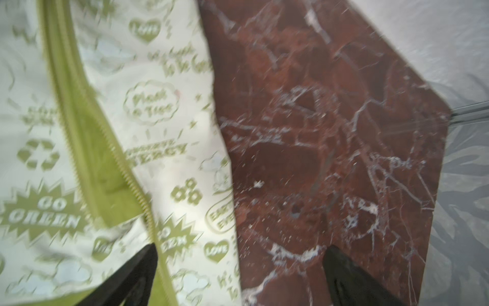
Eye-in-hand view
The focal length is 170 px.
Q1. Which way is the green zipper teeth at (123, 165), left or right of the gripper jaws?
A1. left

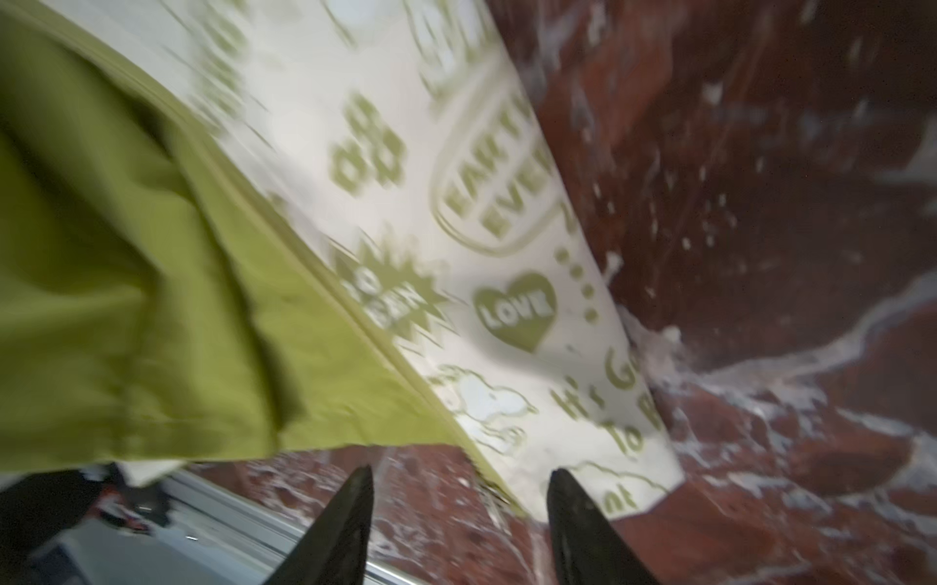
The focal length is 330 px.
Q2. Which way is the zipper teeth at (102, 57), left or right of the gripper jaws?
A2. left

